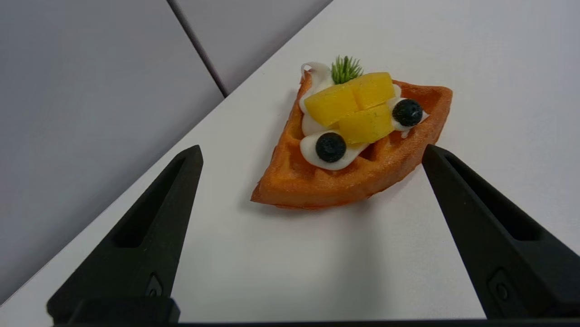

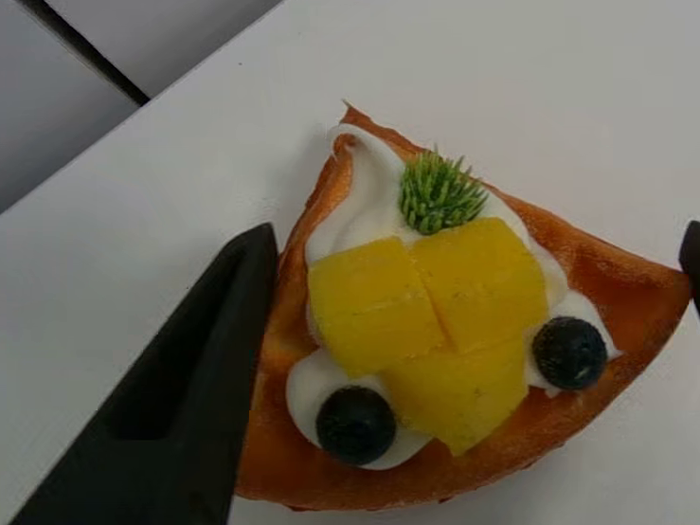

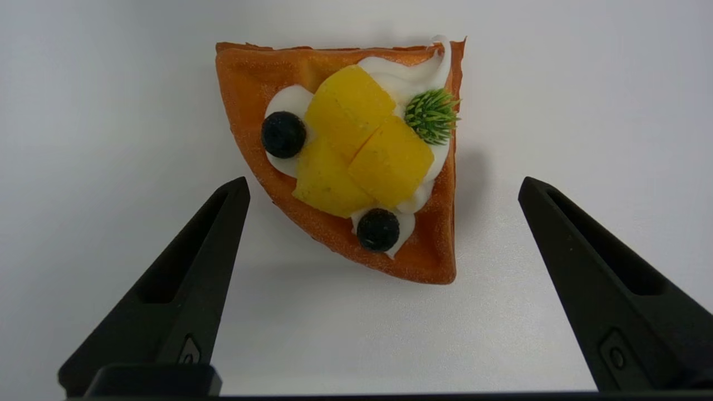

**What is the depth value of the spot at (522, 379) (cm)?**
16.0 cm

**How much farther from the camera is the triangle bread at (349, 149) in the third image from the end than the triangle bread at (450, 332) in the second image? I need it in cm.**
3.3 cm

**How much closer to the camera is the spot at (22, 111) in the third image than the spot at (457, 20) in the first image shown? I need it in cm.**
5.6 cm

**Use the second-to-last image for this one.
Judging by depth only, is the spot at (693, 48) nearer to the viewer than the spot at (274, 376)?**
No

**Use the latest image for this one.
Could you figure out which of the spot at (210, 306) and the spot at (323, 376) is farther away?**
The spot at (323, 376)

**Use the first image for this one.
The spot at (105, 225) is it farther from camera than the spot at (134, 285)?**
Yes

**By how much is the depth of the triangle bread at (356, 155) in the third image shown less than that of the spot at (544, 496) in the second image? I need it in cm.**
4.8 cm

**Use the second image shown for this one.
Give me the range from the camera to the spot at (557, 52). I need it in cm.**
16.5 cm

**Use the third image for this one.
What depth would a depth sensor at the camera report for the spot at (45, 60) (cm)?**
15.4 cm

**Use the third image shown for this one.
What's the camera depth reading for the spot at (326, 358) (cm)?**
16.1 cm

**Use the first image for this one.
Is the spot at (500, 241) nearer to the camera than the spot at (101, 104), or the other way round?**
The spot at (500, 241)

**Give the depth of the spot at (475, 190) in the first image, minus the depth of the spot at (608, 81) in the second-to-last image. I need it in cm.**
-6.9 cm

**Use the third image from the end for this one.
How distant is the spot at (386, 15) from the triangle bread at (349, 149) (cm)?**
15.1 cm

